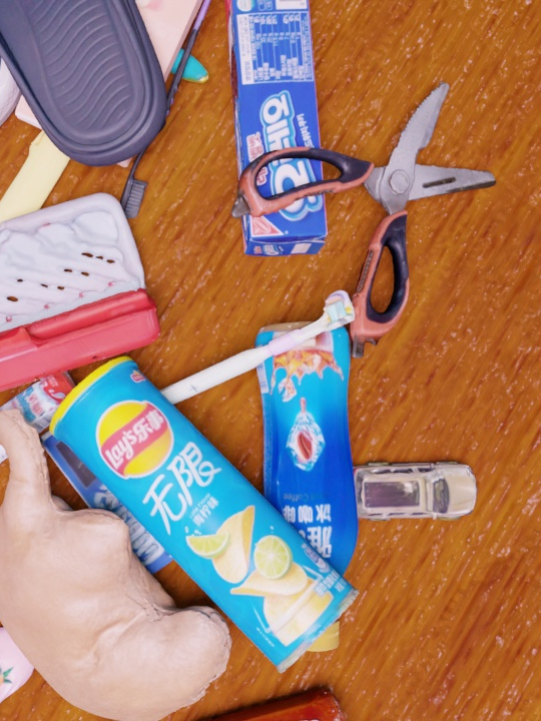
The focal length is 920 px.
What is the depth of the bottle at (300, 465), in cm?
62.5
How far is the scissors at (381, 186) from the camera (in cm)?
62.3
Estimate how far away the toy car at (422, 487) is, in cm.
64.4
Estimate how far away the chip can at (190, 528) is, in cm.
57.9
